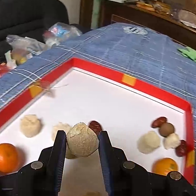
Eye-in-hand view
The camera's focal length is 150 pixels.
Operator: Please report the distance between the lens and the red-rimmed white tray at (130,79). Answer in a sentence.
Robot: The red-rimmed white tray at (130,79) is at a depth of 11.6 in.
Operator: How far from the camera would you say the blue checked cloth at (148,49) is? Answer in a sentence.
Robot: The camera depth at the blue checked cloth at (148,49) is 19.6 in.
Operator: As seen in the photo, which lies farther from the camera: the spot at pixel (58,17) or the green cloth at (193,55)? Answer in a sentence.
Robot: Between the spot at pixel (58,17) and the green cloth at (193,55), the more distant from the lens is the spot at pixel (58,17).
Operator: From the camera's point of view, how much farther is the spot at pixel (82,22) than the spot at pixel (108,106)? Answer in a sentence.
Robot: Along the viewing axis, the spot at pixel (82,22) lies beyond the spot at pixel (108,106) by 43.1 in.
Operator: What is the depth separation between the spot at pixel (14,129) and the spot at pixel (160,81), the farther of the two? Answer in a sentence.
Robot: The depth of the spot at pixel (160,81) exceeds that of the spot at pixel (14,129) by 6.6 in.
